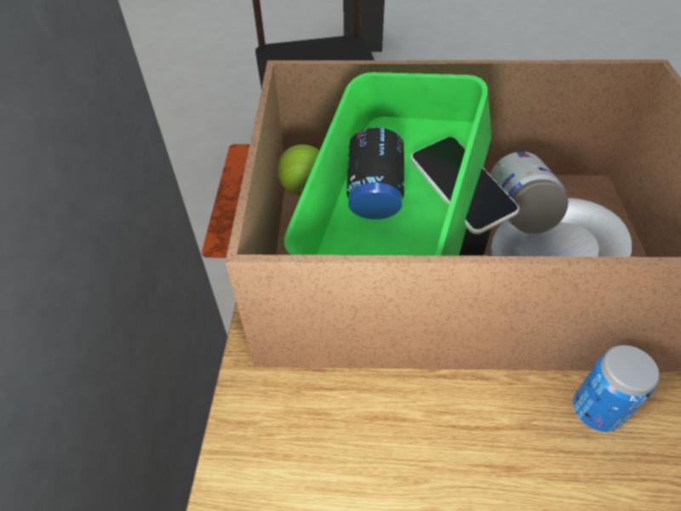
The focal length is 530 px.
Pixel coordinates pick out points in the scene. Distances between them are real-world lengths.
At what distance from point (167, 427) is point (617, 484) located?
3.089 feet

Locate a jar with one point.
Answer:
(375, 173)

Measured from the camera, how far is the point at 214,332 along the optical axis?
61.17 inches

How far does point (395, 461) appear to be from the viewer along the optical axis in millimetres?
631

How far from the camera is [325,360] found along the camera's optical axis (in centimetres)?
69.6

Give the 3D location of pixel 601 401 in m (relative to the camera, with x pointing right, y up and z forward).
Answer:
(0.299, -0.167, 0.607)

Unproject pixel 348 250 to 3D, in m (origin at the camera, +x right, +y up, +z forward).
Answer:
(0.011, 0.006, 0.723)

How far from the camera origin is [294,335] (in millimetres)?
652

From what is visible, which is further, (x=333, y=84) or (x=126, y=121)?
(x=126, y=121)

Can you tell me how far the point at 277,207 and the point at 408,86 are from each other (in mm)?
277

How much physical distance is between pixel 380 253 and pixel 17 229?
1.519 ft

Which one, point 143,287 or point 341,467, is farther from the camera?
point 143,287

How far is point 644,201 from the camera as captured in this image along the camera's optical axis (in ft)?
2.74

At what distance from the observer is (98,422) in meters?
0.89

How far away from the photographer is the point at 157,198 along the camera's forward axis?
1.10m

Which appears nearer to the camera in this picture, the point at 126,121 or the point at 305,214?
the point at 305,214

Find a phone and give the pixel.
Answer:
(443,176)

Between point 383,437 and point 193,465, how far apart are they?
945mm

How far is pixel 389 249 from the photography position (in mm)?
704
